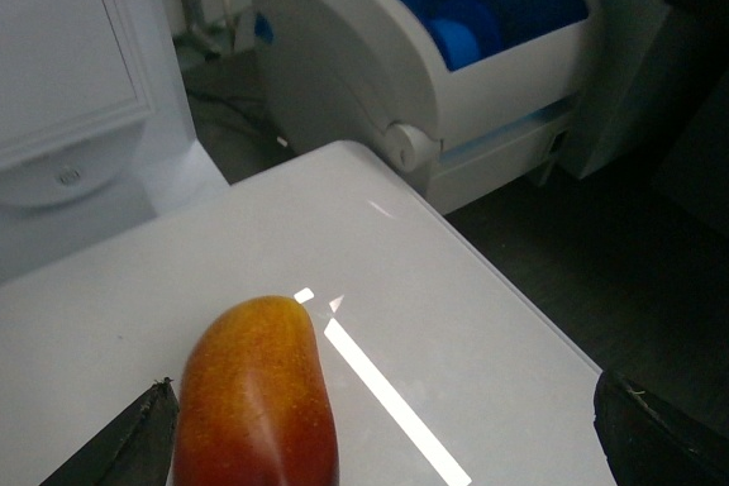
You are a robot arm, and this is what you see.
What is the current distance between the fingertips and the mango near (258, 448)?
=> 8.1 centimeters.
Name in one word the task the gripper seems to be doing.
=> Grasping
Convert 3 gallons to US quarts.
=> 3 gallons is equal to 12 US quarts.
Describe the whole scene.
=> A red and orange mango rests on a glossy white surface, with dark gripper fingers at the left and right edges of the view. Behind it are a white cabinet-like piece and a large pale machine or piece of furniture with a bright blue section. The floor is dark, and streaks of light reflect off the white surface.
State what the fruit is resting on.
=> On a glossy white surface
